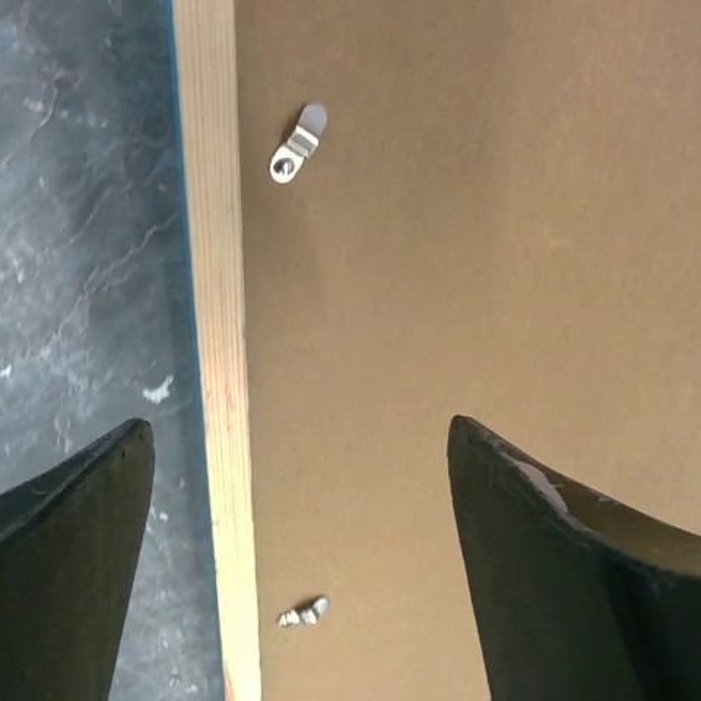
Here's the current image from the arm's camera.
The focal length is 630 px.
**Gripper pointing at the small metal clip seen at x=289, y=156 with under 0.043 meters of offset from its axis?**
yes

**Along the direction of approach, how far does the small metal clip seen at x=289, y=156 lie ahead of the tips? Answer in metres.**
0.075 meters

